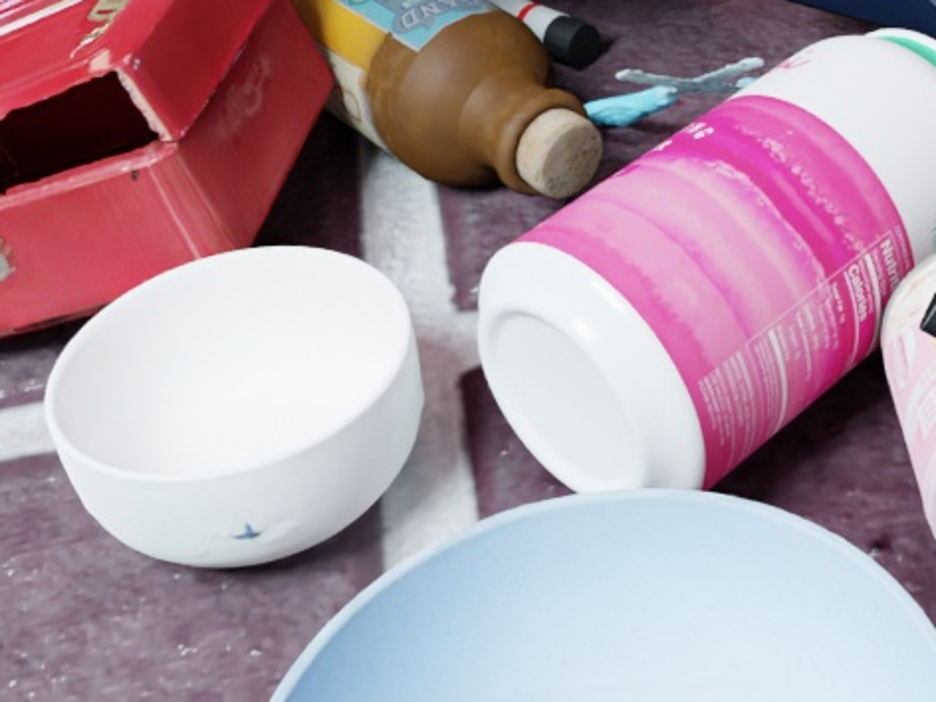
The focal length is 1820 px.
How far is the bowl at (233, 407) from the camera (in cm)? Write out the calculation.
Edges: (43, 402), (424, 402)
Real span ≈ 11.2 cm
Apparent span = 424 - 43 = 381 px
Depth = focal length · real span / apparent span = 1820 · 11.2 / 381 = 53.5 cm
